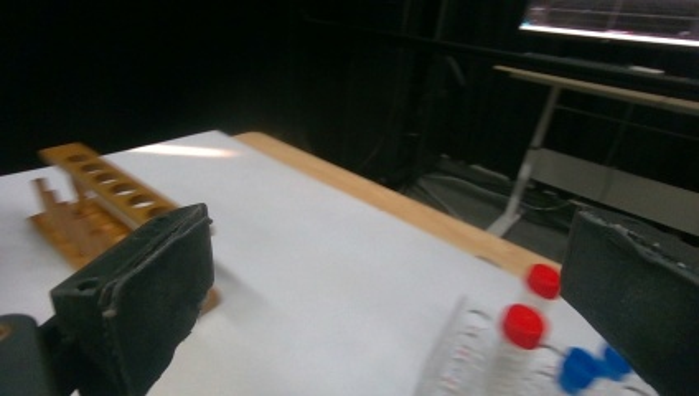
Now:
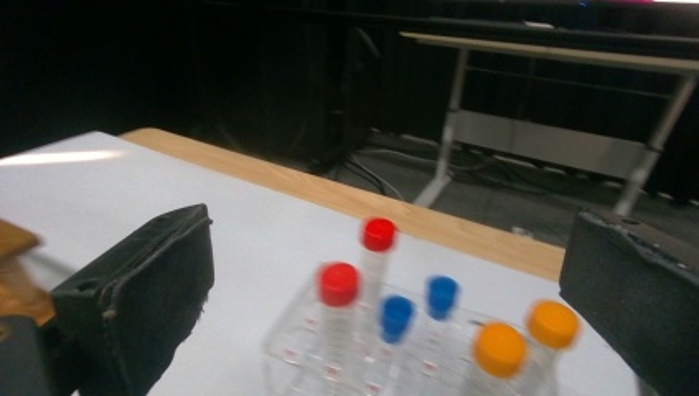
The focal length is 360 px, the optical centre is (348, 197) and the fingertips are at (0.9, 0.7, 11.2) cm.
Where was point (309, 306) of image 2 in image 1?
[457, 336]
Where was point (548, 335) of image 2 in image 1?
out of view
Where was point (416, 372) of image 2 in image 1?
out of view
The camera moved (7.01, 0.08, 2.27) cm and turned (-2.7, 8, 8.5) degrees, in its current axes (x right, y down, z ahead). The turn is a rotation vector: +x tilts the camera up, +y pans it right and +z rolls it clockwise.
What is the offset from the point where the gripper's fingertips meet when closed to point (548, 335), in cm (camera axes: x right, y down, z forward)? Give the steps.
In image 1: out of view, so can't triangulate
Depth ≈ 15.9 cm
Right of the camera = (x - centre x) · depth / focal length = (548 - 348) · 15.9 / 360 = 8.8 cm
Down from the camera = (y - centre y) · depth / focal length = (335 - 197) · 15.9 / 360 = 6.1 cm
Offset = (right, down, depth) - fingertips = (8.8, 6.1, 15.9) - (0.9, 0.7, 11.2) = (7.9, 5.4, 4.7) cm
Would closing now pinch that exact spot? no
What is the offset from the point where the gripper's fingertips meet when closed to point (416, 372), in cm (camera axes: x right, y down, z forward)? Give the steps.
In image 1: out of view, so can't triangulate
Depth ≈ 19.1 cm
Right of the camera = (x - centre x) · depth / focal length = (416 - 348) · 19.1 / 360 = 3.6 cm
Down from the camera = (y - centre y) · depth / focal length = (372 - 197) · 19.1 / 360 = 9.3 cm
Offset = (right, down, depth) - fingertips = (3.6, 9.3, 19.1) - (0.9, 0.7, 11.2) = (2.7, 8.6, 7.9) cm
Would closing now pinch that exact spot? no
